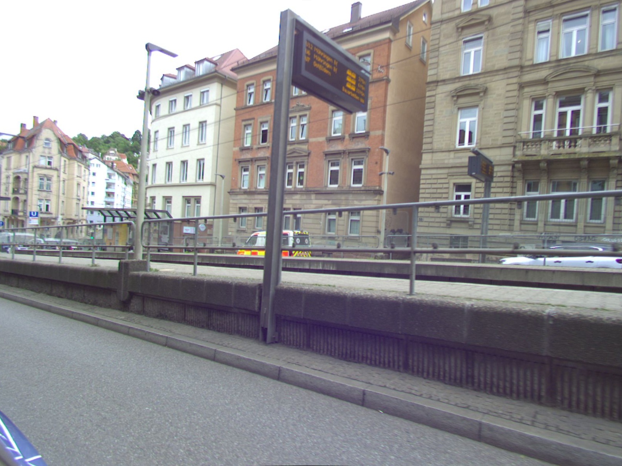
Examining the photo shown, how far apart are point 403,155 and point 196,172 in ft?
65.2

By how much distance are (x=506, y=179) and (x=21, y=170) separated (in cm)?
7780

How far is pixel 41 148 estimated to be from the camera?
64961mm

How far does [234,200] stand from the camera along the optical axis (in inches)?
1311

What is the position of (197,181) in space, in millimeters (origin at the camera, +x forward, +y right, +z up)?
(36909, -10823, 4826)

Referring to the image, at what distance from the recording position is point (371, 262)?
1285 centimetres

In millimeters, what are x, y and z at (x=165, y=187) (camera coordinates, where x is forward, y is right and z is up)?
(39862, -15031, 4572)

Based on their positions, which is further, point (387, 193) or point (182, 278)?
point (387, 193)

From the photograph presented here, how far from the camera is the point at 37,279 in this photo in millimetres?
9690

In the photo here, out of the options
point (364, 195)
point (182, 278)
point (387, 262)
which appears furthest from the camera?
point (364, 195)

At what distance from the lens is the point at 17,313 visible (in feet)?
25.3

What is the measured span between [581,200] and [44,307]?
69.6 ft

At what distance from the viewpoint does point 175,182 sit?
1529 inches

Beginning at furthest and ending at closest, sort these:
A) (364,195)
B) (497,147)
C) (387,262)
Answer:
(364,195), (497,147), (387,262)

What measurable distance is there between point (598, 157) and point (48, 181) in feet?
244

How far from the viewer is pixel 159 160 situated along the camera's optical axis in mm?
40666

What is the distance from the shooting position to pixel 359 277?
5.73 meters

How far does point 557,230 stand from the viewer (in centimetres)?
1902

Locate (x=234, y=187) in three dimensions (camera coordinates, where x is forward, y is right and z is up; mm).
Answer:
(33353, -6597, 3807)

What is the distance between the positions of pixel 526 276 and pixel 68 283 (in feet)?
36.2

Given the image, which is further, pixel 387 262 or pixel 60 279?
pixel 387 262

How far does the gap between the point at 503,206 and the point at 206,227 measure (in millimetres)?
24817
